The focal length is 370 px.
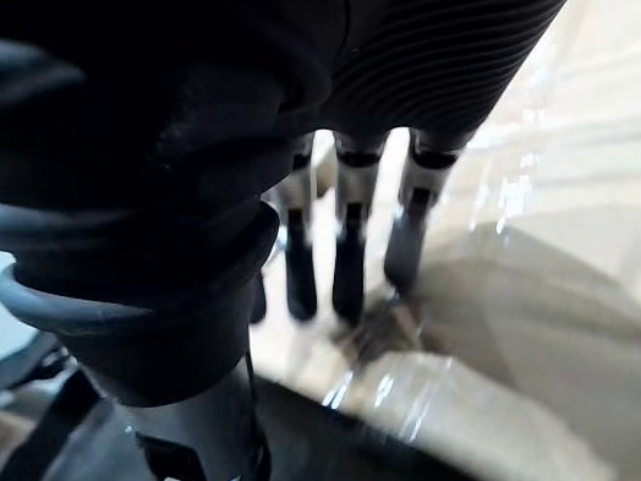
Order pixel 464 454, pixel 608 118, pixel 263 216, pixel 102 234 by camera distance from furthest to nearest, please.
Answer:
pixel 608 118, pixel 464 454, pixel 263 216, pixel 102 234

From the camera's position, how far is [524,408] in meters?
0.109

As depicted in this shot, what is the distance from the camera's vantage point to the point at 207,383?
73 millimetres

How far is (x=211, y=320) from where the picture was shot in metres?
0.065

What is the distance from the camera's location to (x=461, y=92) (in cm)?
8.2

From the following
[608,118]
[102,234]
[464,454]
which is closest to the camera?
[102,234]

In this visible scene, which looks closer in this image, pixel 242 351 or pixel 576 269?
pixel 242 351

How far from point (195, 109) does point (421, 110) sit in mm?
57

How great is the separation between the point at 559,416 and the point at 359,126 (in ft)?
0.319

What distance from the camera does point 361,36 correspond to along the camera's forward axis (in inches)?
2.71

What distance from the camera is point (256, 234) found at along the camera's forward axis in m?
0.069

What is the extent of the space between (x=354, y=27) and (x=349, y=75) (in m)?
0.015

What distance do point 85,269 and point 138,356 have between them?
0.062 ft

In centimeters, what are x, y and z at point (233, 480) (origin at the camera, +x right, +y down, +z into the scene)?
(-2.2, 6.1, 8.8)

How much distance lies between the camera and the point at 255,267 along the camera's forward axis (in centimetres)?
6.9

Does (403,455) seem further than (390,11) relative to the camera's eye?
Yes

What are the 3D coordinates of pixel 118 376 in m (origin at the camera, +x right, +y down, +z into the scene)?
(-0.037, 0.025, 0.065)

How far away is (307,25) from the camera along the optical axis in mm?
54

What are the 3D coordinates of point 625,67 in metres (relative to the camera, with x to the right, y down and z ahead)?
(0.144, -0.081, 0.189)

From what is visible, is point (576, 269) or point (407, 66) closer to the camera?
point (407, 66)

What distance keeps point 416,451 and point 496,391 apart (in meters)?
0.032

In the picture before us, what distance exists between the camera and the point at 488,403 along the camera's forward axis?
0.115m

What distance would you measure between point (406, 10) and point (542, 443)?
11.0cm
